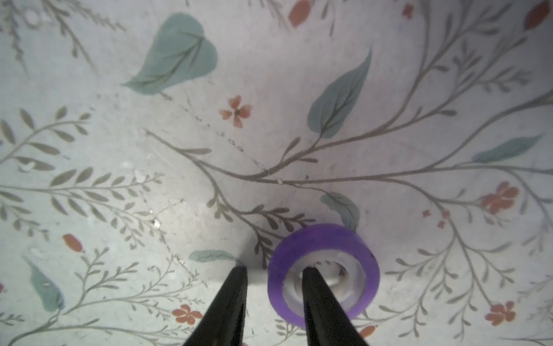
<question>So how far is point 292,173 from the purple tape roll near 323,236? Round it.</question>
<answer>Around 0.03 meters, point to point.</answer>
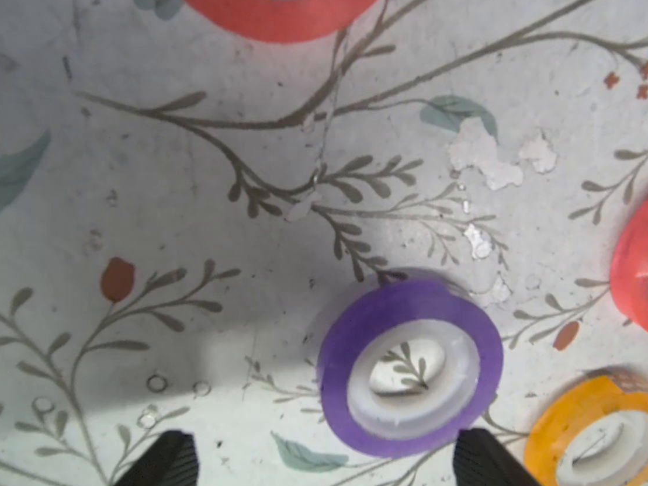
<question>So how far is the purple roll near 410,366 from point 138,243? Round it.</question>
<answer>Around 0.08 meters, point to point.</answer>
